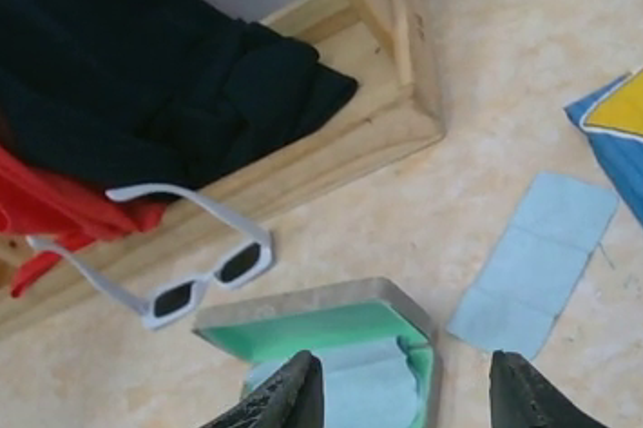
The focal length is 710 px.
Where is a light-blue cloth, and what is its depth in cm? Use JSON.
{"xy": [522, 289], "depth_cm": 47.3}
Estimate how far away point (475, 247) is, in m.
0.52
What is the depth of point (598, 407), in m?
0.41
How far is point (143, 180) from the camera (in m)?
0.60
